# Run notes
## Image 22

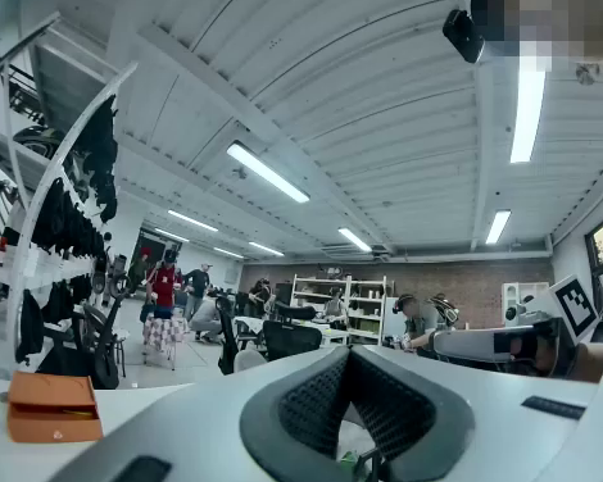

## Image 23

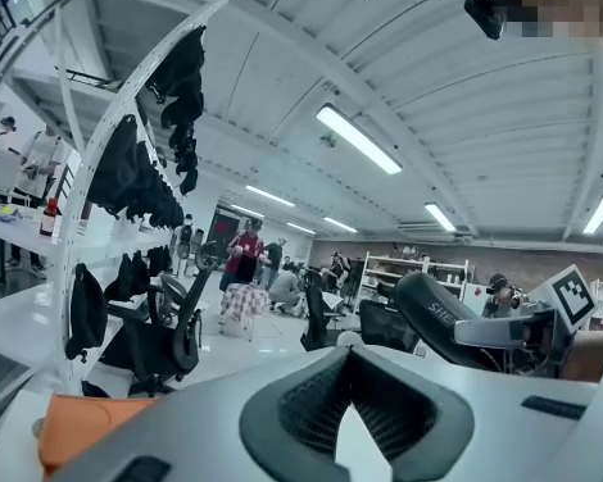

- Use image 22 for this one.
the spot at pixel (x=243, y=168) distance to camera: 2.32 meters
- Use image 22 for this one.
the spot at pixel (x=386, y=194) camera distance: 2.62 meters
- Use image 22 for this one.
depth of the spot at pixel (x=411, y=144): 1.72 meters
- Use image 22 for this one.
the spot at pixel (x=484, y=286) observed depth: 2.95 meters
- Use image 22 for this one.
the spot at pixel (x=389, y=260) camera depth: 4.37 meters
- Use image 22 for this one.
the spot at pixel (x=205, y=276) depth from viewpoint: 4.50 meters
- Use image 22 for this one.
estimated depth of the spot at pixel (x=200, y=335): 3.69 meters
